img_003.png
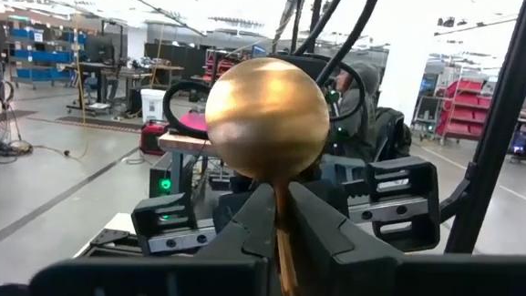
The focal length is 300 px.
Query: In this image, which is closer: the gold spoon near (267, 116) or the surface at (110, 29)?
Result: the gold spoon near (267, 116)
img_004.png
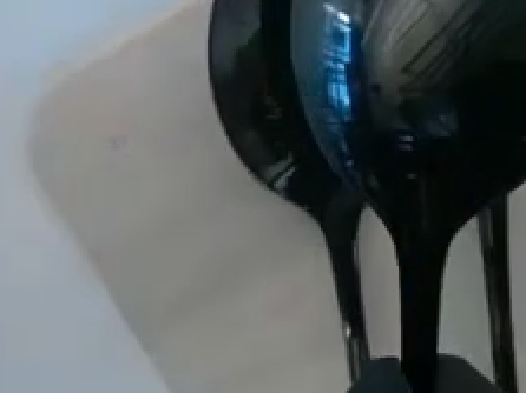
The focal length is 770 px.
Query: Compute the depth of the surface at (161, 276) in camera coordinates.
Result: around 0.16 metres
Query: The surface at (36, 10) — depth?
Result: around 0.16 metres
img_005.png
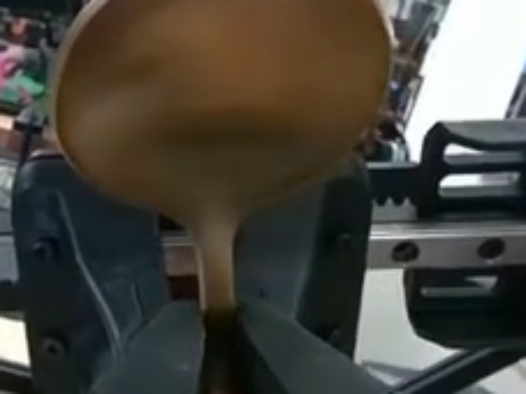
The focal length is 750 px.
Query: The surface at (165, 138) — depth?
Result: around 0.09 metres
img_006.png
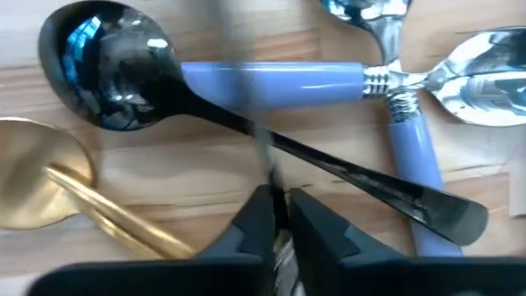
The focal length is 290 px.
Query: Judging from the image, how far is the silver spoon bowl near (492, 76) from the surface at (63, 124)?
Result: around 0.14 metres
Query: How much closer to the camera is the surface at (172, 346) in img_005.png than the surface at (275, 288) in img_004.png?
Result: 0.07 metres
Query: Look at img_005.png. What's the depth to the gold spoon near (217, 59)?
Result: around 0.09 metres
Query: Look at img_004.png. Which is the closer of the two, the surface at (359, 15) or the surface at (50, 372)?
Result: the surface at (359, 15)
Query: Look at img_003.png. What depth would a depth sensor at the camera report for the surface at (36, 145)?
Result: around 3.65 metres
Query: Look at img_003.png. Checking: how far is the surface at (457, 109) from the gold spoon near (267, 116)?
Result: around 6.30 metres
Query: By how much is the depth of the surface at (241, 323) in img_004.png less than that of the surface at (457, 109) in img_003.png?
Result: 5.15 metres
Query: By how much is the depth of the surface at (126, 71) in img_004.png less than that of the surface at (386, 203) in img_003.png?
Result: 0.03 metres
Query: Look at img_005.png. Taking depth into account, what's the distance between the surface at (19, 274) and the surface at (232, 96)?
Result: around 0.09 metres
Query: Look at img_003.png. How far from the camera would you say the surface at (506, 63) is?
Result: around 0.51 metres
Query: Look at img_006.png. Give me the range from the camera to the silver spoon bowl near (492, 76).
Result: around 0.10 metres
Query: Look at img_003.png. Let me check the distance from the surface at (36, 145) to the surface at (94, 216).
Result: around 2.11 metres
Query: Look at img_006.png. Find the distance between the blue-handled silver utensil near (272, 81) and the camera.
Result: around 0.09 metres
